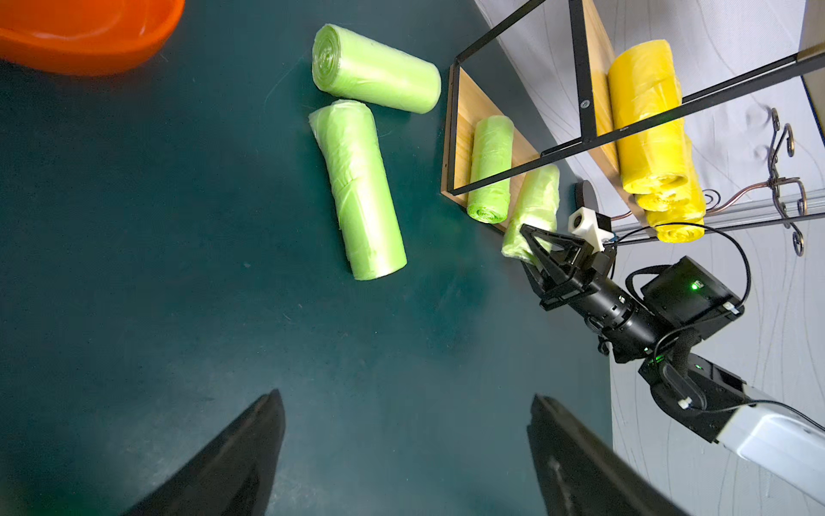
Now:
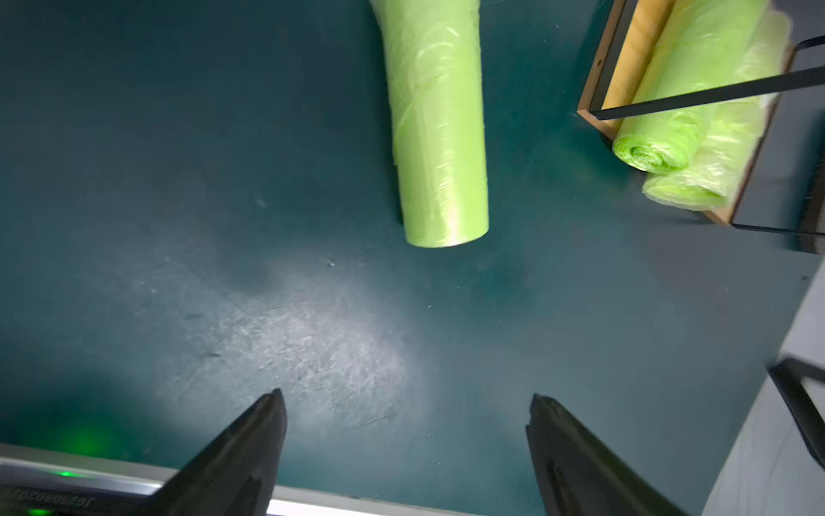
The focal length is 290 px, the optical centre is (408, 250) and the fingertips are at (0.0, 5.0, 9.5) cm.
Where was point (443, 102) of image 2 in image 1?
[368, 188]
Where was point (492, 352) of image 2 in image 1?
[428, 365]
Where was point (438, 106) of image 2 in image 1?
[365, 190]
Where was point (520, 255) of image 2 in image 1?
[430, 287]
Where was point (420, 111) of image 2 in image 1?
[356, 192]
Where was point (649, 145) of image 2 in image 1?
[485, 208]
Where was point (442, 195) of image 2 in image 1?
[376, 241]
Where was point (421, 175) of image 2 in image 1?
[361, 231]
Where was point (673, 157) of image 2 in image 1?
[498, 212]
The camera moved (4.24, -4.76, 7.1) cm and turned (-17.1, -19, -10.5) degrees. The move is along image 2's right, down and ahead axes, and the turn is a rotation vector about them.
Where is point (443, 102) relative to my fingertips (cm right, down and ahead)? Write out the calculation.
Match in image 1: (368, 188)
Lens distortion: small
Corrected for the turn = (368, 188) rotated by (17.1, 19, 10.5) degrees = (489, 88)
Disparity in x = 489 - 443 = 46 px
Pixels from centre = 489 - 408 = 81 px
Depth = (focal length · move right - pixels from centre · move ahead) / disparity = (290 · 4.24 - 81 · 7.1) / 46 = (1229.6 - 575.1) / 46 = 654.5 / 46 = 14.2 cm
Right of the camera ≈ 1.7 cm
Down from the camera ≈ -6.8 cm
From the fingertips = (right, down, depth) - fingertips = (1.7, -6.8, 14.2) - (0.0, 5.0, 9.5) = (1.7, -11.8, 4.7) cm
Between the fingers? no
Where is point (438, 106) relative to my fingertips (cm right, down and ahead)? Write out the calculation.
Match in image 1: (365, 190)
Lens distortion: small
Corrected for the turn = (365, 190) rotated by (17.1, 19, 10.5) degrees = (485, 90)
Disparity in x = 485 - 438 = 47 px
Pixels from centre = 485 - 408 = 77 px
Depth = (focal length · move right - pixels from centre · move ahead) / disparity = (290 · 4.24 - 77 · 7.1) / 47 = (1229.6 - 546.7) / 47 = 682.9 / 47 = 14.5 cm
Right of the camera ≈ 1.5 cm
Down from the camera ≈ -6.7 cm
From the fingertips = (right, down, depth) - fingertips = (1.5, -6.7, 14.5) - (0.0, 5.0, 9.5) = (1.5, -11.7, 5.0) cm
Between the fingers? no
